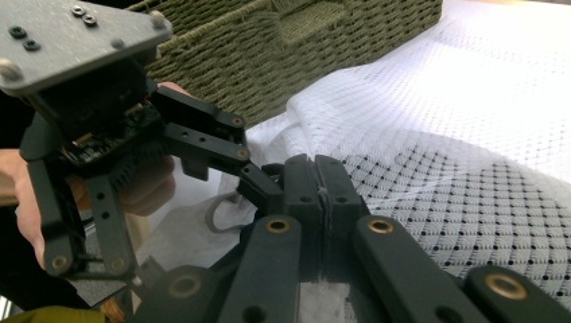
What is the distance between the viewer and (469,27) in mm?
354

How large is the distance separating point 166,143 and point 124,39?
0.06 metres

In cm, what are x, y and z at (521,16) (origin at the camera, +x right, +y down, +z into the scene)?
(27.5, -16.7, 33.6)

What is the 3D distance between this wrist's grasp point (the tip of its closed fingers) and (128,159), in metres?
0.10

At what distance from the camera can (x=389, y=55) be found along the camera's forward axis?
0.36 meters

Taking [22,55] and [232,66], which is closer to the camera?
[22,55]

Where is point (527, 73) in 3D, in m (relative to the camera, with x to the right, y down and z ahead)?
(0.228, -0.083, 0.273)

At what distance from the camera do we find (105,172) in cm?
14.5

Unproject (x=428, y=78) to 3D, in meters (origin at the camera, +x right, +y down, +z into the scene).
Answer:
(0.154, -0.088, 0.312)

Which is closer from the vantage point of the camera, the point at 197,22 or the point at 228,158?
the point at 228,158

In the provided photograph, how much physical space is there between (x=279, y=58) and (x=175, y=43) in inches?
4.09

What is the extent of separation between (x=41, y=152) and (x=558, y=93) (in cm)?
36.8

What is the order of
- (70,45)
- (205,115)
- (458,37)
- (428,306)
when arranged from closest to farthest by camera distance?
(428,306) < (70,45) < (205,115) < (458,37)

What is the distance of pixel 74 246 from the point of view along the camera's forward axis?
0.12m

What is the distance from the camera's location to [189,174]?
0.18m

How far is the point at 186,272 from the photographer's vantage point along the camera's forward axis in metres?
0.06

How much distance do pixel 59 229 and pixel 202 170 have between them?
0.248ft

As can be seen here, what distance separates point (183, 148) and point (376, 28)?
0.936ft

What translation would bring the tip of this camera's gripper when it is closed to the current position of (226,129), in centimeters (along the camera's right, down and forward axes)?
(-4.3, -2.5, 6.2)

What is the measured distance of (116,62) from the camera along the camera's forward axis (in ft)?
0.46

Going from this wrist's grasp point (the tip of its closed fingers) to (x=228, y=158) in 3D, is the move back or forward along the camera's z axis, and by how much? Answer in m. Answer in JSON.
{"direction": "forward", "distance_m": 0.046}

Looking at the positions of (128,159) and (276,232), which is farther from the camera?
(128,159)

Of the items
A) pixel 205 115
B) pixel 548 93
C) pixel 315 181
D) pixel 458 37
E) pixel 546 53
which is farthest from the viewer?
pixel 458 37

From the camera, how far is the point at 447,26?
37.2cm

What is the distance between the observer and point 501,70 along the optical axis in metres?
0.29

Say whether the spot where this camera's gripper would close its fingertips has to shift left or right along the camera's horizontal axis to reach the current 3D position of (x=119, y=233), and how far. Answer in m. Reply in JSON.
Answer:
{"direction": "left", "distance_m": 0.082}
